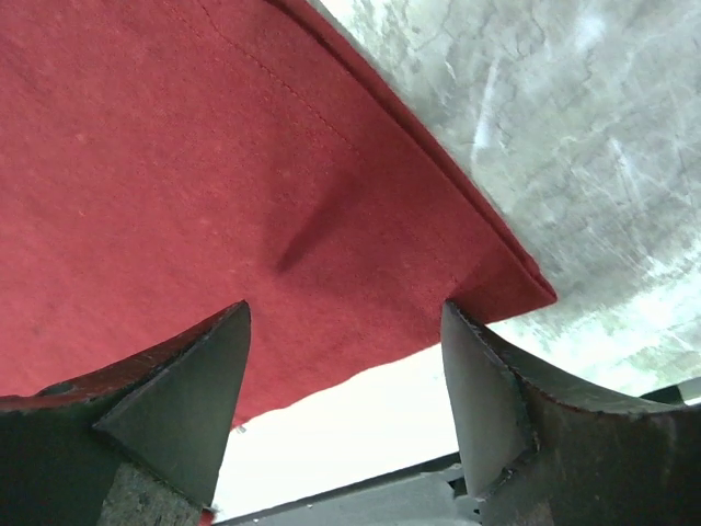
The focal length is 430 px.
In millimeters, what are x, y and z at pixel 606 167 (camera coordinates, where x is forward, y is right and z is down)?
(107, 62, -24)

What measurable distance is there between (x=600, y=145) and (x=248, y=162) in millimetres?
98

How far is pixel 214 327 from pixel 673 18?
0.411 feet

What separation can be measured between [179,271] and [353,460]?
0.141m

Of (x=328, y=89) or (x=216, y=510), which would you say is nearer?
(x=328, y=89)

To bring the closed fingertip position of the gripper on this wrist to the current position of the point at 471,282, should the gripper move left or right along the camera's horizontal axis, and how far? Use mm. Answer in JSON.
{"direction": "right", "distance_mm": 41}

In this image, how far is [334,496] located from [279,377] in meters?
0.121

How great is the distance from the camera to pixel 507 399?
8.0cm

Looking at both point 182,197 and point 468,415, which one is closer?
point 468,415

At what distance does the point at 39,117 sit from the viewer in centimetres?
14.5

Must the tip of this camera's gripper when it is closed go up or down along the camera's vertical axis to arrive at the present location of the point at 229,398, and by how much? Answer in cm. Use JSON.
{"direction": "down", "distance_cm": 2.1}

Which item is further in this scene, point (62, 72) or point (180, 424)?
point (62, 72)

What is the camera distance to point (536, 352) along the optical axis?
151mm

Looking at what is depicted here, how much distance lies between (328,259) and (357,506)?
19.6 cm

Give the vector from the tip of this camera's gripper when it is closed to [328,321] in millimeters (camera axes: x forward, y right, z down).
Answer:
(19, -7, 5)

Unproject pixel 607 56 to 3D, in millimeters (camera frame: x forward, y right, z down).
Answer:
(93, 54, -44)

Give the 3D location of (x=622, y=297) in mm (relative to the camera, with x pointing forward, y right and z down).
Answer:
(129, 79, 11)

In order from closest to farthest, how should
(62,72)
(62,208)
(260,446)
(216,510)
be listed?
(62,72) < (62,208) < (260,446) < (216,510)

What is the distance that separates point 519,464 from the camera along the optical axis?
0.074m

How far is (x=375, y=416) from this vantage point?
0.204 m

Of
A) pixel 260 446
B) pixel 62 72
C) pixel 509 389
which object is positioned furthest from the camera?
pixel 260 446

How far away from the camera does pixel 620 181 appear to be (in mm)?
108

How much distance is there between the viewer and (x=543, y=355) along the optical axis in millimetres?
151

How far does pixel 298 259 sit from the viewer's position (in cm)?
15.2

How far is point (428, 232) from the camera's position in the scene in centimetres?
13.1

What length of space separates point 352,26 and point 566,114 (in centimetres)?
5.5

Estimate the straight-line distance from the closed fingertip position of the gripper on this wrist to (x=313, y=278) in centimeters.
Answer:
1.8
